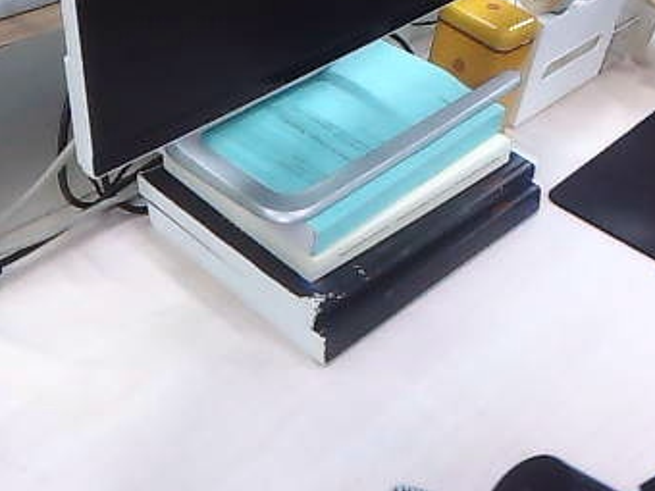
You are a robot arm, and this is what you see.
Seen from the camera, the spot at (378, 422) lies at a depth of 62.2 centimeters.
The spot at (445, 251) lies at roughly 72.5 centimeters from the camera.
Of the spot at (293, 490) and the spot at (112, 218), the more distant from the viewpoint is the spot at (112, 218).
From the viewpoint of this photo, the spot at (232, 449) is 59.3 centimeters away.
